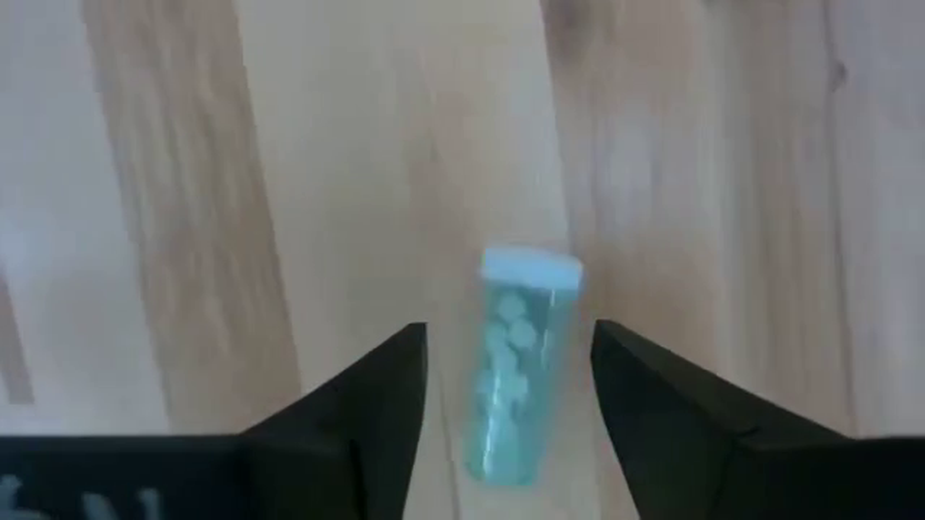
Operator: how much the gripper must go left-right, up-down and front-back for touching the white cap located at [518, 266]?
Robot: right 0.3 cm, then up 0.9 cm, then forward 2.4 cm
